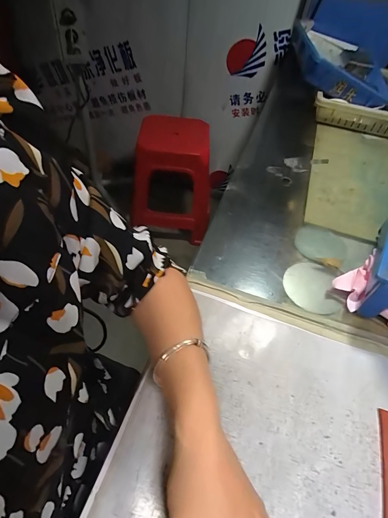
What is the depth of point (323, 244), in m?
0.517
